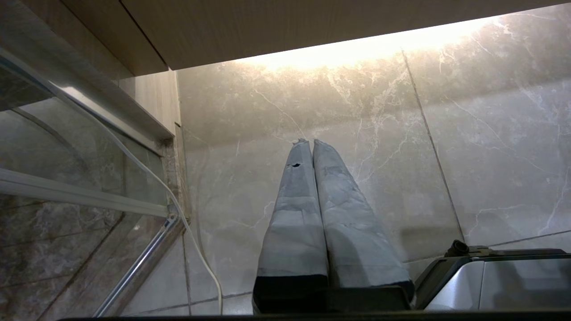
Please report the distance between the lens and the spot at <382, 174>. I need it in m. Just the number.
0.611
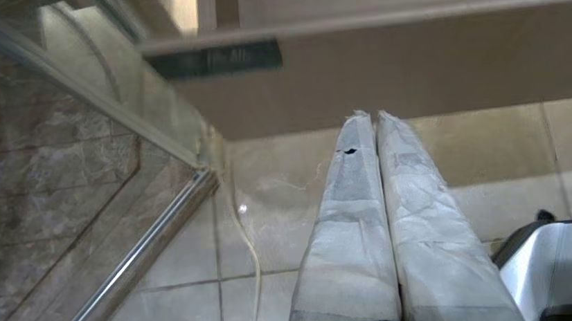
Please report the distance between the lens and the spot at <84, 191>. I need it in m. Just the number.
0.713
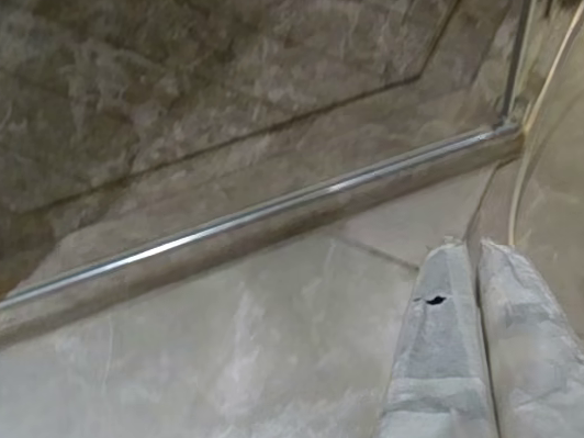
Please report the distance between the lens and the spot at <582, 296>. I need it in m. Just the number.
0.683
